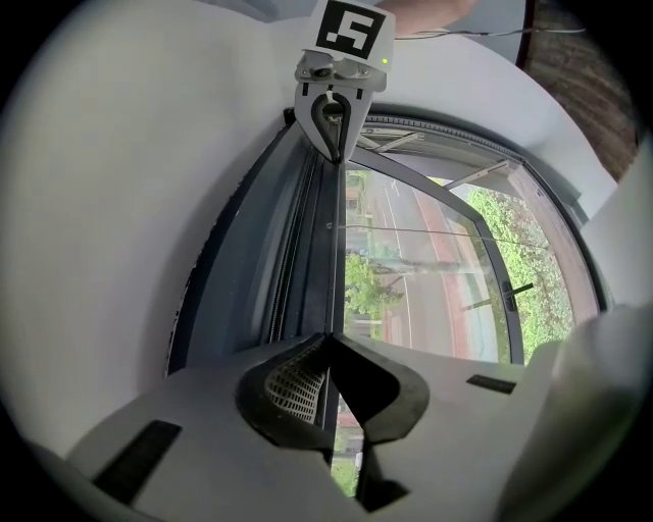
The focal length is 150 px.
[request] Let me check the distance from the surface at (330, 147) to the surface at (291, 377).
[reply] 235 millimetres
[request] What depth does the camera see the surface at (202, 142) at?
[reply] 111 millimetres
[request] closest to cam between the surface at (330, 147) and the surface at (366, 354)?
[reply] the surface at (366, 354)
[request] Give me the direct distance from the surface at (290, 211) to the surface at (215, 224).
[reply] 95 millimetres
